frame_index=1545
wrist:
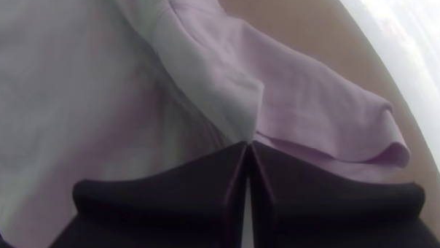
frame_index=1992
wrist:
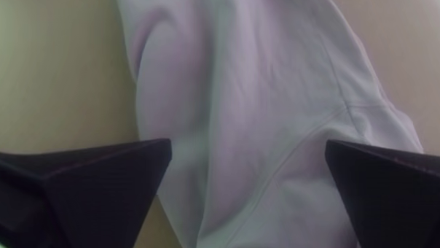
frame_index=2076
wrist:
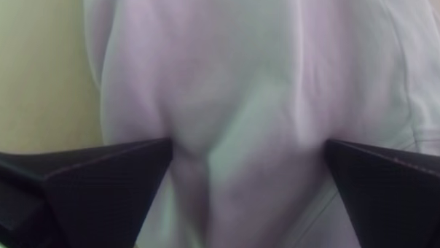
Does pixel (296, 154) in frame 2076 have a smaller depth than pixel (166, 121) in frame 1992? Yes.
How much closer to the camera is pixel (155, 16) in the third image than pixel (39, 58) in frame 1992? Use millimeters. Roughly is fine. 108mm.
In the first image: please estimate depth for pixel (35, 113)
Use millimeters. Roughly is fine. 169mm.
